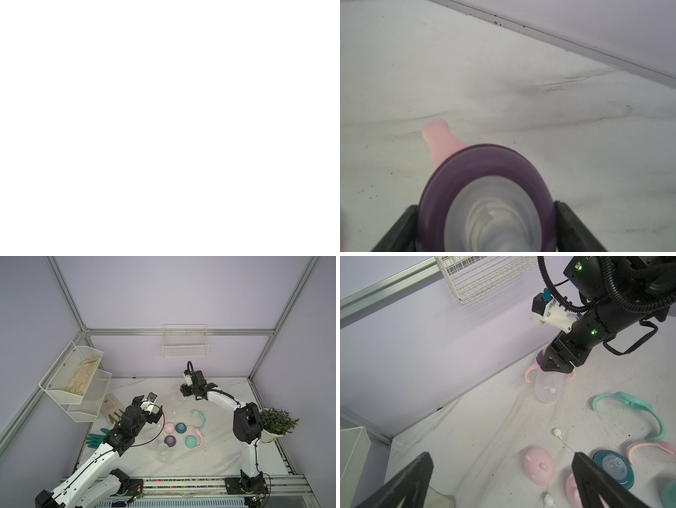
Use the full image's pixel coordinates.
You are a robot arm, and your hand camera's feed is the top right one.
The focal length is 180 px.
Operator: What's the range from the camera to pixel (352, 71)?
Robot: 251 millimetres.
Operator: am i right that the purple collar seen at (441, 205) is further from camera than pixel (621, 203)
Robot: No.
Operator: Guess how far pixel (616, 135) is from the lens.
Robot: 255 millimetres.
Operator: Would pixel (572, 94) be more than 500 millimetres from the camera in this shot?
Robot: No.
